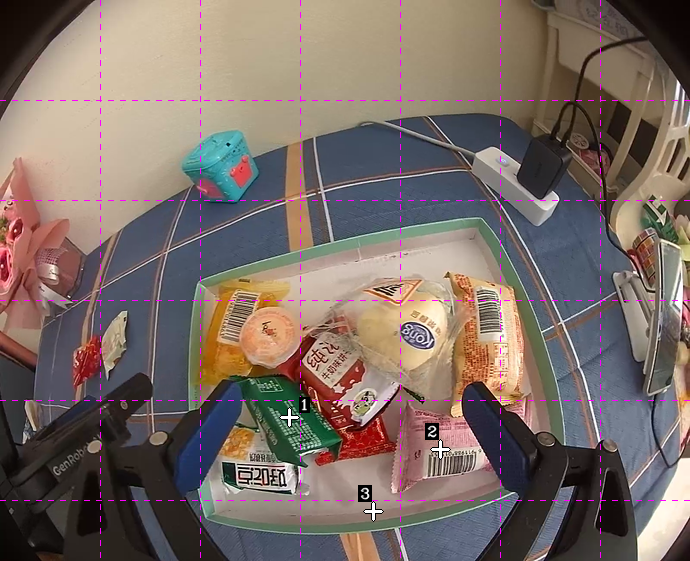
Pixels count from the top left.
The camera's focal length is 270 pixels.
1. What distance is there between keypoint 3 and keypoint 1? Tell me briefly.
Estimated: 10.5 cm.
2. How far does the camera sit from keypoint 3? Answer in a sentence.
That's 16.0 cm.
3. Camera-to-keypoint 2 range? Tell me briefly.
Looks like 14.4 cm.
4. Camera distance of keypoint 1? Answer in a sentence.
Its depth is about 15.9 cm.
